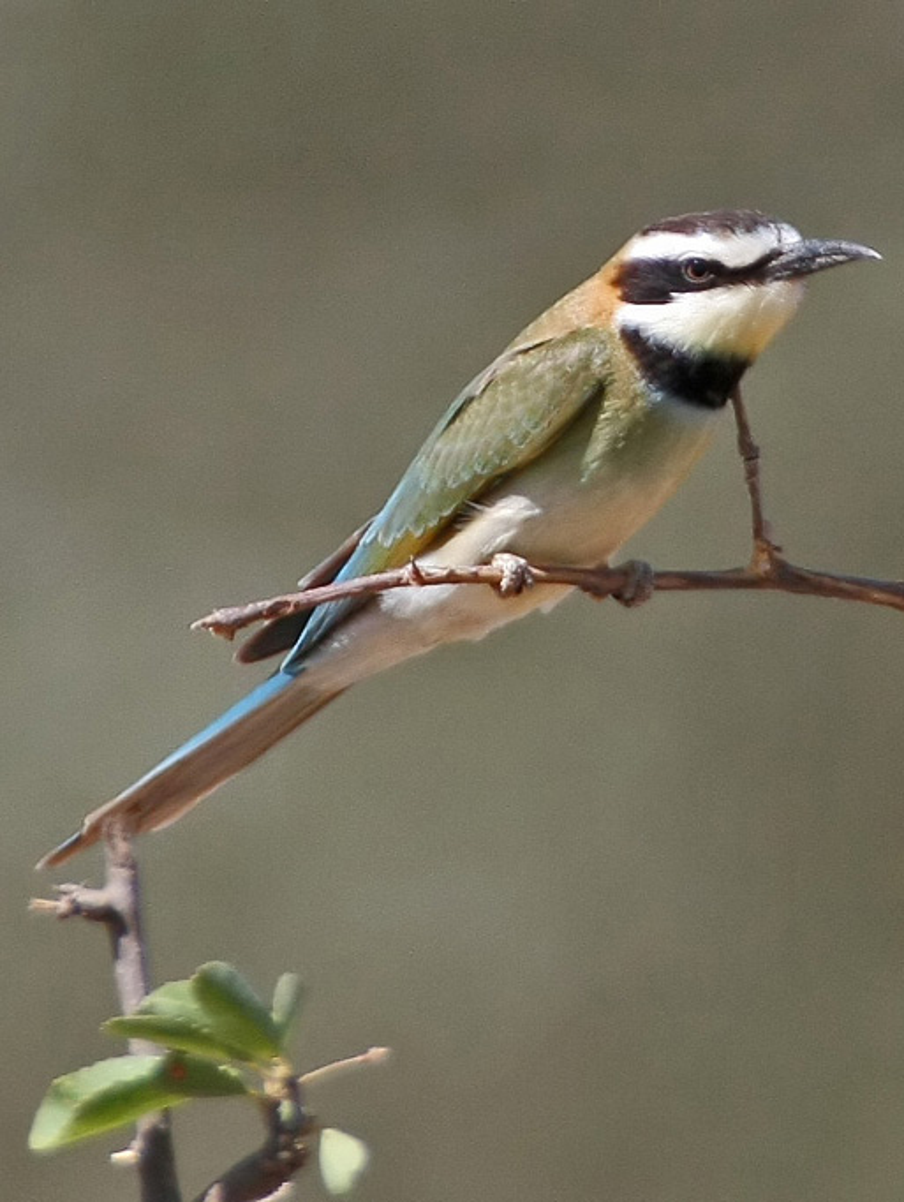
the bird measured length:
18.7 centimetres.
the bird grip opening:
4.2 centimetres.
